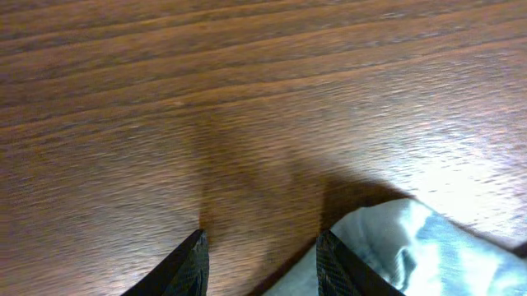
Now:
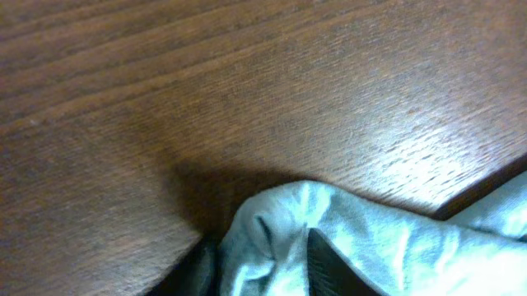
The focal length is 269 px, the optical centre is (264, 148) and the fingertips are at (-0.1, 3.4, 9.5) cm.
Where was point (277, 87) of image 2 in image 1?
[400, 106]
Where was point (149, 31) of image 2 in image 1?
[298, 36]
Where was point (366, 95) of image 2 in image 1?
[479, 126]
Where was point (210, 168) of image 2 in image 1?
[320, 171]
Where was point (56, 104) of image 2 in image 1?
[202, 90]
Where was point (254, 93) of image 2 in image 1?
[379, 108]
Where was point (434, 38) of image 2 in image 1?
out of view
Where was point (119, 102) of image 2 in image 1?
[257, 97]
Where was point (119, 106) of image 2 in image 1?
[256, 101]
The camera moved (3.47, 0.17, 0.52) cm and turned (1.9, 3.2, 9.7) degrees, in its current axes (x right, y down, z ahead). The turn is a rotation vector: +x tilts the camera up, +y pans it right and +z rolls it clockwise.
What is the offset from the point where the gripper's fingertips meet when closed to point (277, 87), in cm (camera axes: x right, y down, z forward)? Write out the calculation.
In image 1: (400, 106)
Lens distortion: small
Without the rotation = (400, 106) rotated by (-1.9, -3.2, -9.7) degrees = (373, 96)
Parallax in x = 373 − 277 = 96 px
Pixels from centre = 373 − 264 = 109 px
Depth = (focal length × move right − pixels from centre × move ahead) / parallax = (269 × 3.47 − 109 × 0.52) / 96 = (933.43 − 56.68) / 96 = 876.75 / 96 = 9.1 cm
Right of the camera = (x − centre x) × depth / focal length = (277 − 264) × 9.1 / 269 = 0.4 cm
Down from the camera = (y − centre y) × depth / focal length = (87 − 148) × 9.1 / 269 = -2.1 cm
Offset = (right, down, depth) − fingertips = (0.4, -2.1, 9.1) − (-0.1, 3.4, 9.5) = (0.5, -5.5, -0.4) cm
Between the fingers? no
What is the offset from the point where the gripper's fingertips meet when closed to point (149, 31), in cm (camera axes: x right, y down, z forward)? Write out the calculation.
In image 1: (298, 36)
Lens distortion: small
Without the rotation = (298, 36) rotated by (-1.9, -3.2, -9.7) degrees = (264, 44)
Parallax in x = 264 − 149 = 115 px
Pixels from centre = 264 − 264 = 0 px
Depth = (focal length × move right − pixels from centre × move ahead) / parallax = (269 × 3.47 − 0 × 0.52) / 115 = (933.43 − 0) / 115 = 933.43 / 115 = 8.1 cm
Right of the camera = (x − centre x) × depth / focal length = (149 − 264) × 8.1 / 269 = -3.5 cm
Down from the camera = (y − centre y) × depth / focal length = (31 − 148) × 8.1 / 269 = -3.5 cm
Offset = (right, down, depth) − fingertips = (-3.5, -3.5, 8.1) − (-0.1, 3.4, 9.5) = (-3.4, -6.9, -1.4) cm
Between the fingers? no
